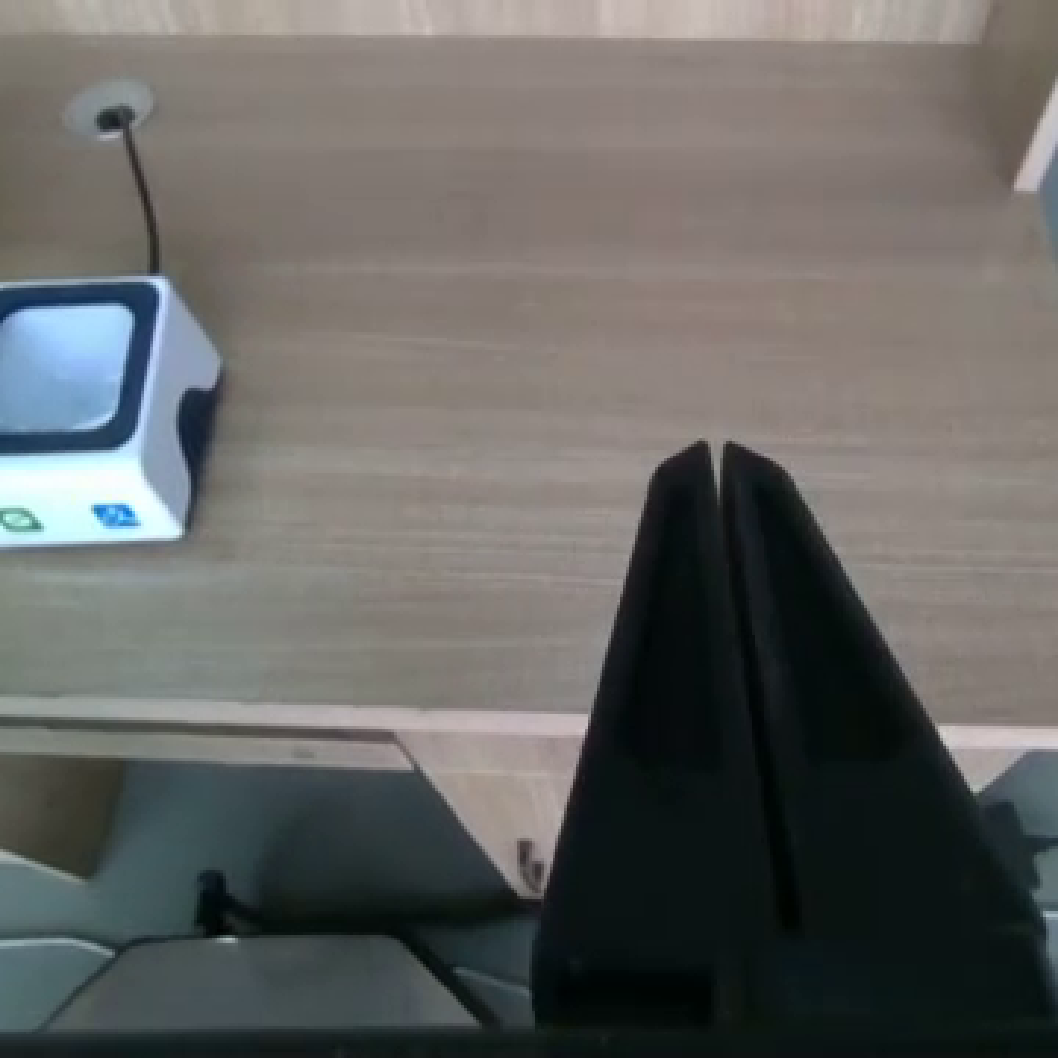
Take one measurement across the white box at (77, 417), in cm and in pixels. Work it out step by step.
Actual size ≈ 12.3 cm
Edge pixels: (77, 280), (77, 542)
Apparent size = 542 − 280 = 262 px
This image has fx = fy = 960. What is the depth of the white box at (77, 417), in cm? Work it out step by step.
Depth = focal length × actual size / apparent size = 960 × 12.3 / 262 = 45.1 cm
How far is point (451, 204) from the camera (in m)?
0.573
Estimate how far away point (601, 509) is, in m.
0.464
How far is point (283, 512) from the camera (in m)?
0.461
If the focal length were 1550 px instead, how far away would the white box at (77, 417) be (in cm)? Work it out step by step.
Depth = focal length × actual size / apparent size = 1550 × 12.3 / 262 = 72.8 cm
